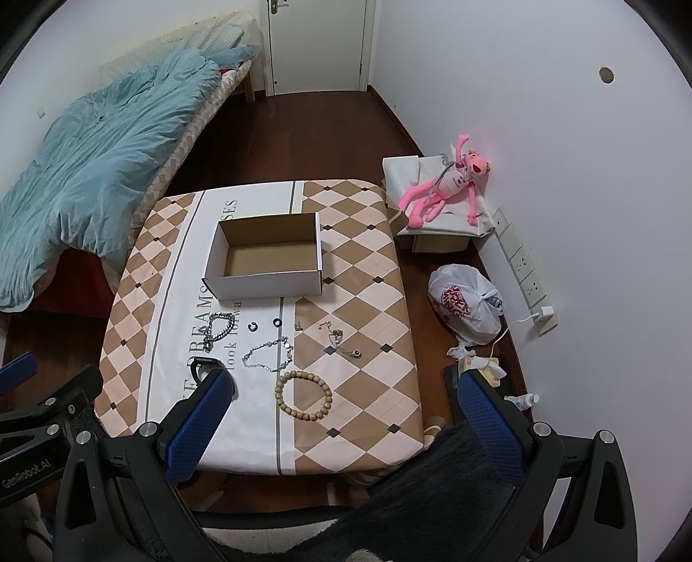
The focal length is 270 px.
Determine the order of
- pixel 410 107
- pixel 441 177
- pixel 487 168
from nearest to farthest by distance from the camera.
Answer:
pixel 487 168 < pixel 441 177 < pixel 410 107

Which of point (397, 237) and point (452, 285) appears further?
point (397, 237)

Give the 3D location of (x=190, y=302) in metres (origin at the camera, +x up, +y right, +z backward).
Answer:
(-0.035, -0.272, -0.415)

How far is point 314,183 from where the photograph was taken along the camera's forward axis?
58.8 cm

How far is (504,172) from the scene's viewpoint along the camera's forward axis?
0.731 m

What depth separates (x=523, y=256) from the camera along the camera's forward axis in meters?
0.712

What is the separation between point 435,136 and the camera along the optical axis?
45.62 inches

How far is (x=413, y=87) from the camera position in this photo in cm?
124.3

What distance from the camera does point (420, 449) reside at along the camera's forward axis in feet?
1.030

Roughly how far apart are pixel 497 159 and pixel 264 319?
0.877m

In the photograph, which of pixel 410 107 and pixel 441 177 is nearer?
pixel 441 177

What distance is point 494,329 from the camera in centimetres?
78.6

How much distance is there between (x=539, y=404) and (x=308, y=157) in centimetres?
156.6

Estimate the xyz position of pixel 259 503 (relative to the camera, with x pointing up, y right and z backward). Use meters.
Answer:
(-0.639, -0.251, -0.553)

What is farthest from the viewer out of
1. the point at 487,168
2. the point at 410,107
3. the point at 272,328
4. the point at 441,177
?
the point at 410,107

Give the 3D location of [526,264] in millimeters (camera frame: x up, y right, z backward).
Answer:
(57, 559, -700)

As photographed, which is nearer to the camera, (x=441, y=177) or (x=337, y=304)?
(x=337, y=304)

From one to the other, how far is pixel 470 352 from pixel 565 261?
439mm

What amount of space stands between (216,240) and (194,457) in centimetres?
40.3

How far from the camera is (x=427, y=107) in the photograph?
3.793 feet

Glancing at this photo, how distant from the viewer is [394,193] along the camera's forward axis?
3.259 ft

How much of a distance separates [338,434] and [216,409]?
28.6 cm

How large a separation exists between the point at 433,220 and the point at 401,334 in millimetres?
606
